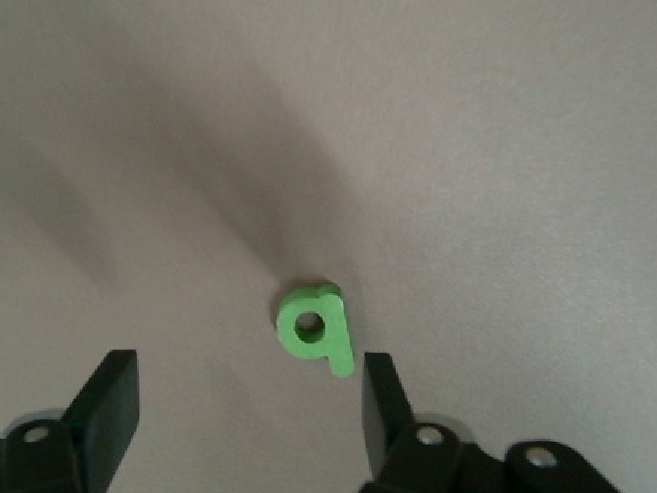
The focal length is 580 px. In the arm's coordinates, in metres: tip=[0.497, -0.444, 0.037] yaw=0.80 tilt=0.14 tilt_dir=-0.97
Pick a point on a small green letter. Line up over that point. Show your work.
Small green letter: at (325, 338)
Where the gripper would land: (259, 327)
Gap right in the image ≈ 0.023 m
Gap up in the image ≈ -0.001 m
Image right, in the arm's axes = (cos(yaw), sin(yaw)) = (cos(0.80), sin(0.80)) = (0.697, 0.717)
Image up, in the arm's axes = (-sin(yaw), cos(yaw)) = (-0.717, 0.697)
Move = gap right · image right + gap up · image up = 0.023 · (0.697, 0.717) + (-0.001) · (-0.717, 0.697) = (0.017, 0.016) m
Goal = tip + move = (0.497, -0.444) + (0.017, 0.016) = (0.514, -0.428) m
Distance to move = √(0.017² + 0.016²) = 0.023 m
Lined up already (within 0.02 m)? 0.023 ≥ 0.02, so no
